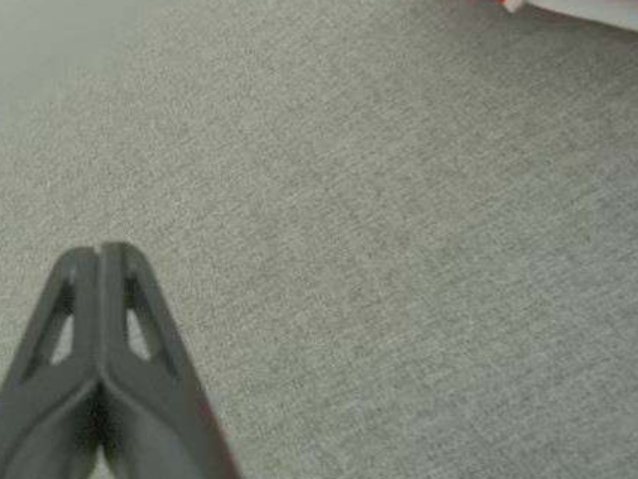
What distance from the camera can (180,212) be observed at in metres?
0.27

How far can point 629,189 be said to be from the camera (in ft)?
0.69

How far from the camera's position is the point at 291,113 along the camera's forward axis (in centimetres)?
28.0

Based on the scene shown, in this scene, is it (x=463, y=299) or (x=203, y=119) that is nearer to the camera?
(x=463, y=299)

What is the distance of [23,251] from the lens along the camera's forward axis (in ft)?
0.96

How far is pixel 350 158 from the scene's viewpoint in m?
0.25

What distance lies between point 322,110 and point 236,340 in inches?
3.72

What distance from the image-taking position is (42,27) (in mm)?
689

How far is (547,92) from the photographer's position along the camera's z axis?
9.46 inches

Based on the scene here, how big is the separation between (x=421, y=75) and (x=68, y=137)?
168mm

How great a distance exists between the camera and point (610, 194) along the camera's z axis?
0.21m

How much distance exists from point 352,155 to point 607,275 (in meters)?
0.08

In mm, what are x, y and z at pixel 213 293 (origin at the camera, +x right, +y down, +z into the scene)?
(-32, 17, 237)

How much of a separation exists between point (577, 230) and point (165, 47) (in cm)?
22.5

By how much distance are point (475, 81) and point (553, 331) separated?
0.303 feet

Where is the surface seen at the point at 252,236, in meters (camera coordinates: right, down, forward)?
(-0.021, -0.001, 0.247)

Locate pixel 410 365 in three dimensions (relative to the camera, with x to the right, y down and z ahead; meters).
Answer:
(0.021, 0.031, 0.201)

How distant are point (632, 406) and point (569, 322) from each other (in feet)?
0.07

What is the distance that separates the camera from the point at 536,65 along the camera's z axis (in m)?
0.25
